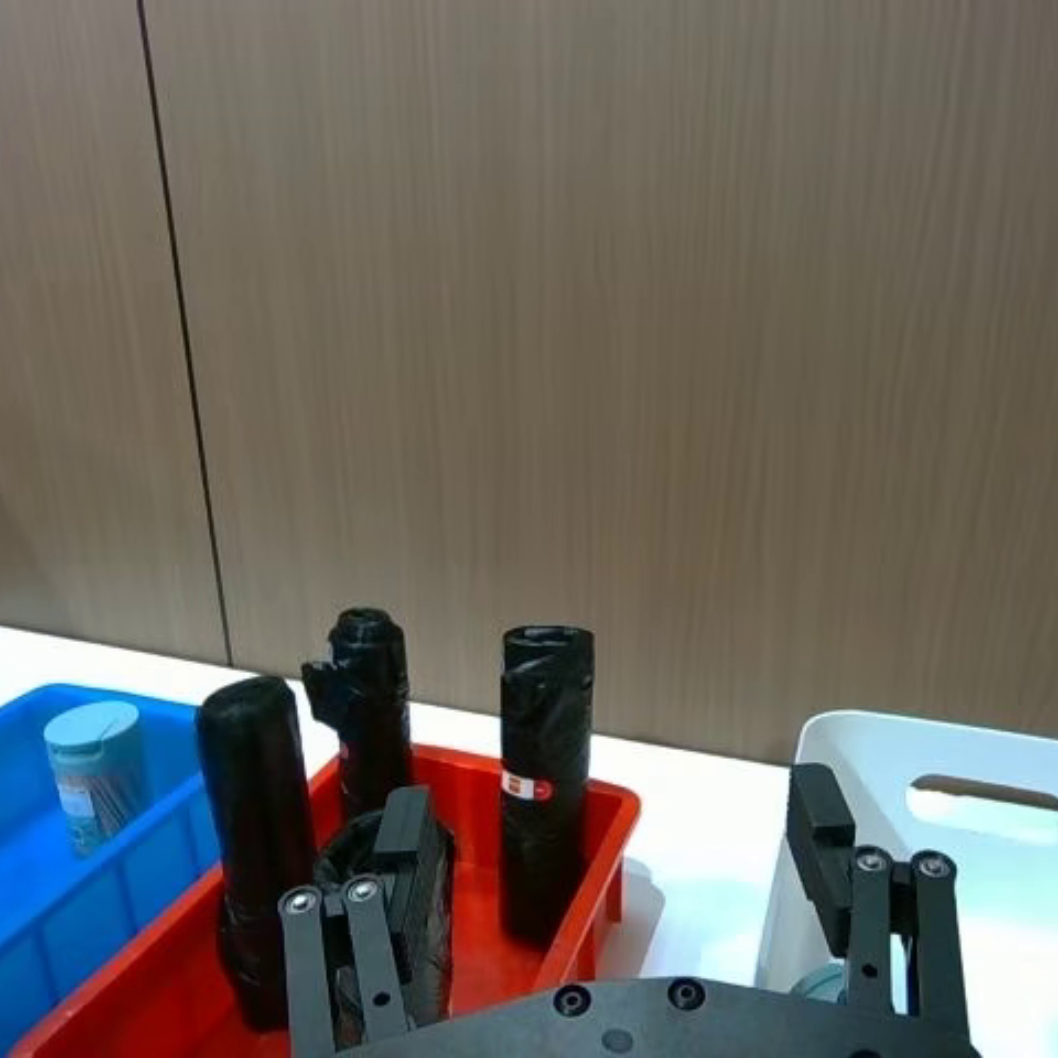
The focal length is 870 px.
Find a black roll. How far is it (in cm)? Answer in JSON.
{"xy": [547, 662], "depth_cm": 41.7}
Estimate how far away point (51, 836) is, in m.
0.530
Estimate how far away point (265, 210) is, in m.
0.612
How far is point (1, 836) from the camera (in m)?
0.524
